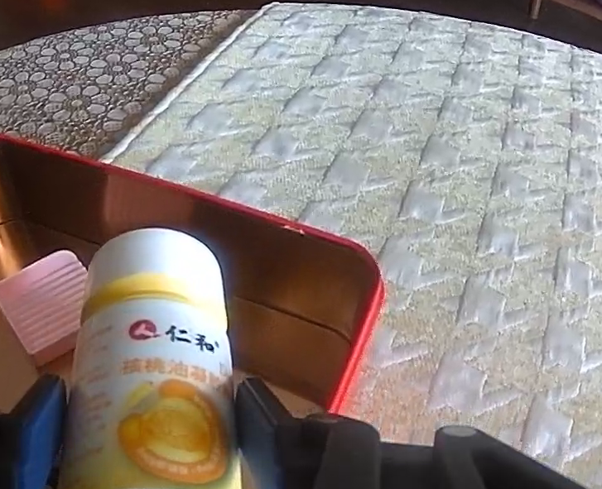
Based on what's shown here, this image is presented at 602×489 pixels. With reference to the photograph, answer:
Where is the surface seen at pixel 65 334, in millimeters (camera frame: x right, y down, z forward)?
(-91, 36, 227)

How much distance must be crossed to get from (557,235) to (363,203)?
10.7 centimetres

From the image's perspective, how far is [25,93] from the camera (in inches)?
14.82

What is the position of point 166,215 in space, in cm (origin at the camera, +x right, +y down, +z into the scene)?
(-5.1, -1.1, 23.2)

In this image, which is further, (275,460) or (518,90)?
(518,90)

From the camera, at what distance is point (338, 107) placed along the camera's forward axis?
14.52 inches

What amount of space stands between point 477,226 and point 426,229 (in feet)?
0.092

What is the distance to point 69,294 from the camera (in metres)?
0.241

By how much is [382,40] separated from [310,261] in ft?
0.868

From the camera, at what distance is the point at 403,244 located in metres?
0.295

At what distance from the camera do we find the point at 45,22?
1.465 m

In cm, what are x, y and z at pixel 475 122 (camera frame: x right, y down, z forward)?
(11.1, -7.4, 37.0)

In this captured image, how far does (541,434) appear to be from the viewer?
23.0 cm

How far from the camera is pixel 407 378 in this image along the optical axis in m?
0.245

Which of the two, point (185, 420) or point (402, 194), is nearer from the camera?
point (185, 420)

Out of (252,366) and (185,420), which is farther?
(252,366)

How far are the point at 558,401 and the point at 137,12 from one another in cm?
149.9

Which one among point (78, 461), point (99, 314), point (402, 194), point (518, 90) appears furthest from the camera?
point (518, 90)

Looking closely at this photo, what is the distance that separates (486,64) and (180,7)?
1274 millimetres

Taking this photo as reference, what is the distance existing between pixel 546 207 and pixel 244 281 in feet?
0.593

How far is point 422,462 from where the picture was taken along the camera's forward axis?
3.63 inches

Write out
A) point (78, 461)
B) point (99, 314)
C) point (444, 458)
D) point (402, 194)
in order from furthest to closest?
point (402, 194) → point (99, 314) → point (78, 461) → point (444, 458)

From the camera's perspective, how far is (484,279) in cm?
28.4
